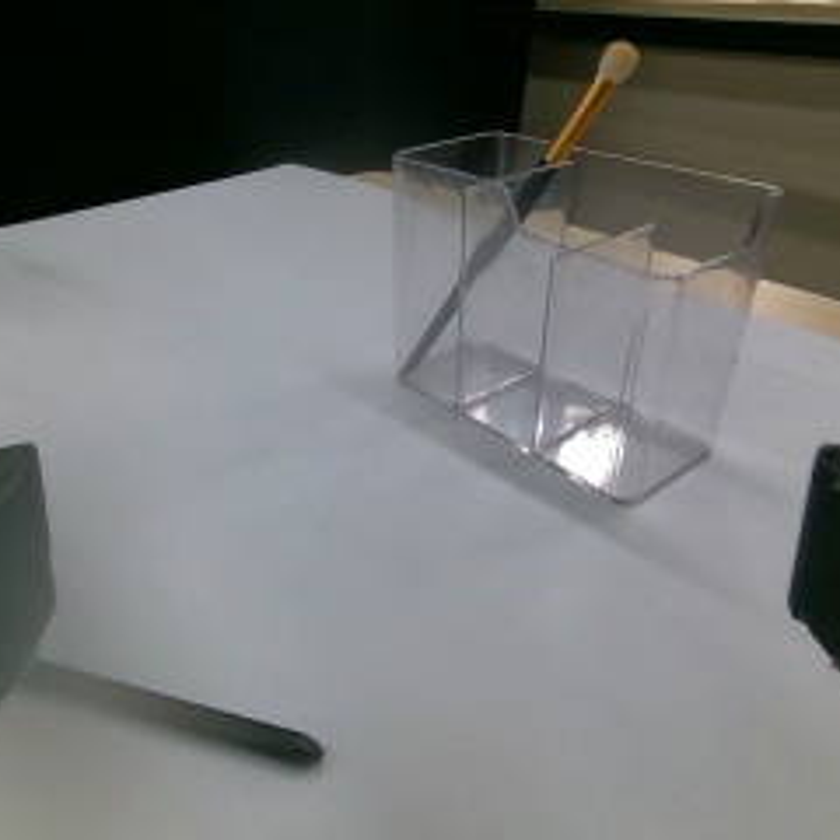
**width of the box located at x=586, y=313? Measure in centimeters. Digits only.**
13.0

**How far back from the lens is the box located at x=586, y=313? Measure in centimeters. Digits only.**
24.6

